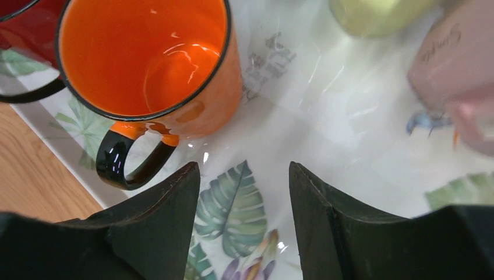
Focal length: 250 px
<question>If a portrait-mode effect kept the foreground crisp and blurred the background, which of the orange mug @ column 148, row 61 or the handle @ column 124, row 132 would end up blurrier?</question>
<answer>the orange mug</answer>
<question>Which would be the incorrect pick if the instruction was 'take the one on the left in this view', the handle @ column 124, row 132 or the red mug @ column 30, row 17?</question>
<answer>the handle</answer>
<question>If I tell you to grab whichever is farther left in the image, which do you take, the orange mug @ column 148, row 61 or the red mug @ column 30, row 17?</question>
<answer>the red mug</answer>
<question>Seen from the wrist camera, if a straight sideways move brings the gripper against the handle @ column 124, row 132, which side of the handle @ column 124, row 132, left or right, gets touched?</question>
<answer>right</answer>
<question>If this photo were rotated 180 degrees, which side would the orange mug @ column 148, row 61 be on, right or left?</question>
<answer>right</answer>
